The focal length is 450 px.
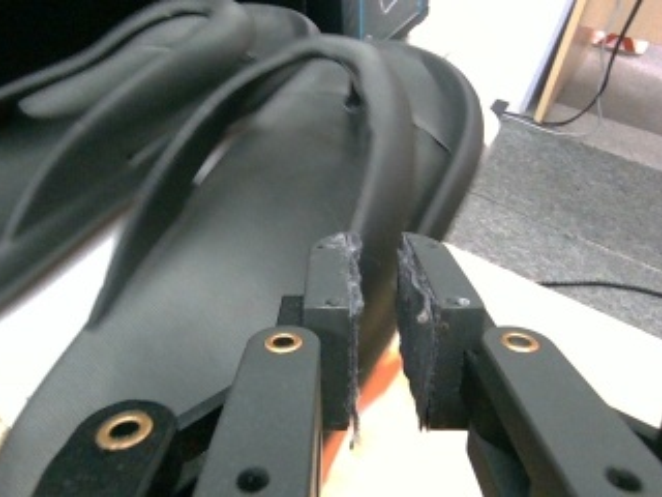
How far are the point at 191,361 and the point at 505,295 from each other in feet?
0.944

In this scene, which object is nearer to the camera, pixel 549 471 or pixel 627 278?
pixel 549 471

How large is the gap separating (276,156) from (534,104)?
5.169ft

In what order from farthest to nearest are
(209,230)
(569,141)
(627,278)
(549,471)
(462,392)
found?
(569,141), (627,278), (209,230), (462,392), (549,471)

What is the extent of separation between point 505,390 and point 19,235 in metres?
0.203

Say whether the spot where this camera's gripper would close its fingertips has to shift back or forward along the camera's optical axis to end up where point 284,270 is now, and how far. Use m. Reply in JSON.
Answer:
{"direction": "forward", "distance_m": 0.068}

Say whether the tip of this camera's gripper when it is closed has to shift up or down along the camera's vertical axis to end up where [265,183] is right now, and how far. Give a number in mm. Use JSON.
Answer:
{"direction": "up", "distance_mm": 35}

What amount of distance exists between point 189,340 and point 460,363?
0.120 m

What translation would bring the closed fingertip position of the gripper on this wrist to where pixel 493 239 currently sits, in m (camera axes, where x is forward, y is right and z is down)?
(1.097, 0.429, -0.032)

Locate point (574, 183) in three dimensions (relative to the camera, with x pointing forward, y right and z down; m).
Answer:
(1.316, 0.721, -0.193)

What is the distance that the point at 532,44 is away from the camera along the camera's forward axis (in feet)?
4.647

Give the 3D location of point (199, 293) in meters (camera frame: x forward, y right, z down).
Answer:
(0.176, -0.051, 0.017)

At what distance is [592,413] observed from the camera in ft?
0.182

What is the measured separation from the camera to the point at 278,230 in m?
0.188

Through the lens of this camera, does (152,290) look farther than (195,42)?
No

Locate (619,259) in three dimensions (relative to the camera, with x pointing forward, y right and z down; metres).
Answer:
(1.142, 0.746, 0.029)

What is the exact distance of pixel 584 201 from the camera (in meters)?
1.269

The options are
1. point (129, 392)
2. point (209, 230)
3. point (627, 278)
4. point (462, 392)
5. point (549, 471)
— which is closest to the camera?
point (549, 471)

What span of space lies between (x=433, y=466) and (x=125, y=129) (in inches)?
10.80

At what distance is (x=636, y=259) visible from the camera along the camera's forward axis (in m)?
1.139

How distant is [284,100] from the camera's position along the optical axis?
0.221 m

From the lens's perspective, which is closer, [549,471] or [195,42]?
[549,471]

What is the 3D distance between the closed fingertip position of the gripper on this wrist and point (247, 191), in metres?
0.103

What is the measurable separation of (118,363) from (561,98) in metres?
1.753

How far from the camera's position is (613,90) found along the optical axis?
5.166 ft

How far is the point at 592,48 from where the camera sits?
5.693 feet

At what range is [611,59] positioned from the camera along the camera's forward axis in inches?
61.75
